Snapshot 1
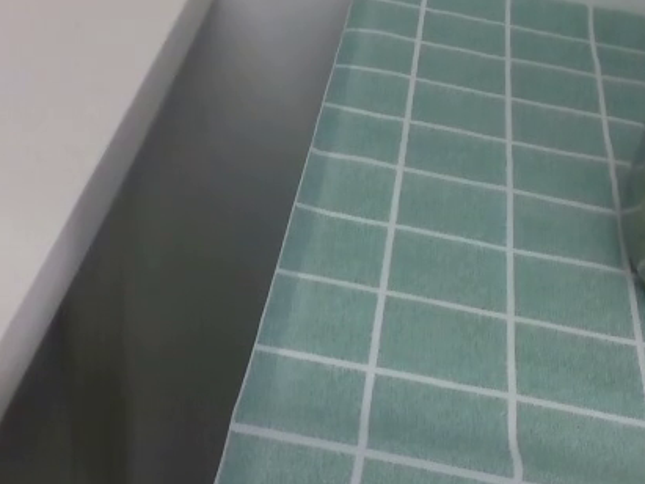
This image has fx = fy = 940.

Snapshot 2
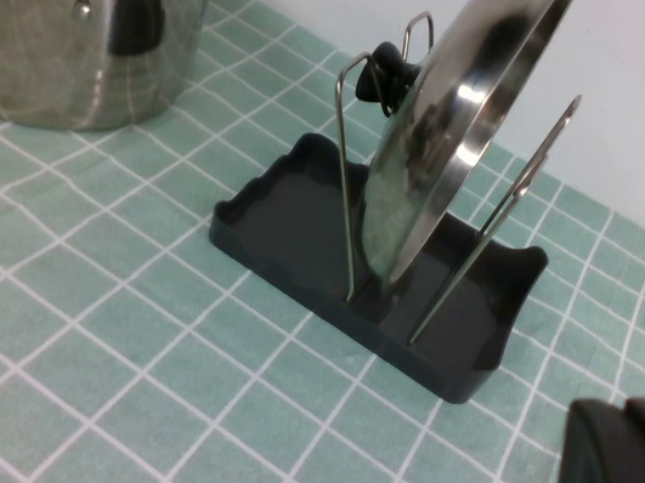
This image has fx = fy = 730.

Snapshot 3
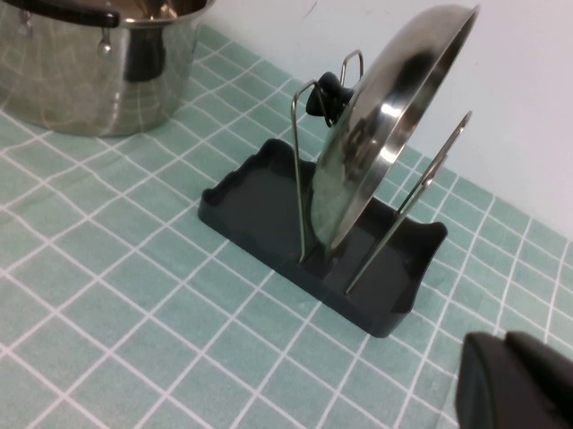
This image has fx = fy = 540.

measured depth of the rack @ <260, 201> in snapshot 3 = 51.5cm
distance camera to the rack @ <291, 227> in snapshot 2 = 50.8cm
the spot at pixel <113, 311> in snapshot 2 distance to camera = 41.7cm
